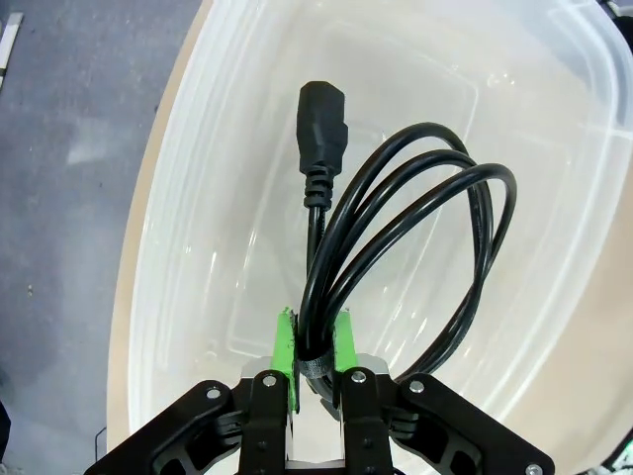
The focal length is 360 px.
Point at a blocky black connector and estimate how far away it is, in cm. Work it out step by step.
Position in the image: (321, 129)
Endpoints: (299, 145), (346, 145)
Span in pixels = 346 - 299 = 47 px
Physical span ≈ 2.0 cm
Distance = focal length × physical span / span in pixels = 360 × 2.0 / 47 = 15.3 cm
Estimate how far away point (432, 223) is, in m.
0.253
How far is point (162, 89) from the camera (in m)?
0.944
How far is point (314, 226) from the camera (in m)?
0.147
